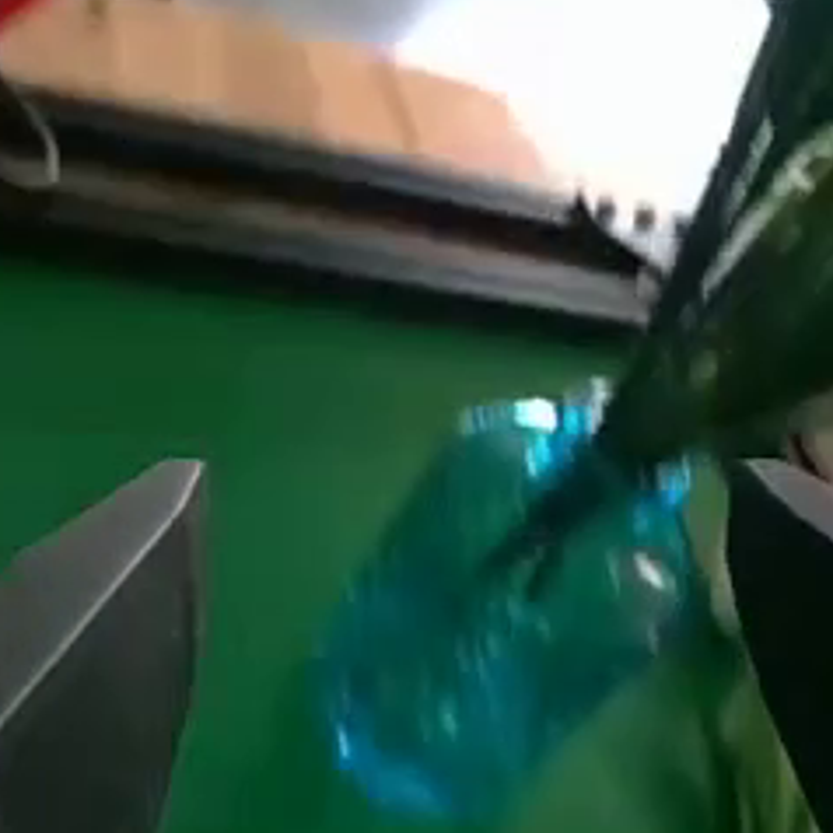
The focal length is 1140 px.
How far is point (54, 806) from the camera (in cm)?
6.8
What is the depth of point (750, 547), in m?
0.10
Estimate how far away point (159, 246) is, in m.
0.37
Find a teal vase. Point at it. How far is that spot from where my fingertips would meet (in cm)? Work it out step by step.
Where the fingertips would meet: pixel (499, 518), depth: about 10.9 cm
Teal vase: pixel (484, 645), depth: about 24.2 cm
Forward = object depth - fingertip depth = 24.2 - 10.9 = 13.3 cm
Right of the fingertips: about 1.0 cm
Down from the fingertips: about 5.0 cm
Straight-line distance = sqrt(forward^2 + right^2 + down^2) = sqrt(13.3^2 + 1.0^2 + 5.0^2) = 14.2 cm
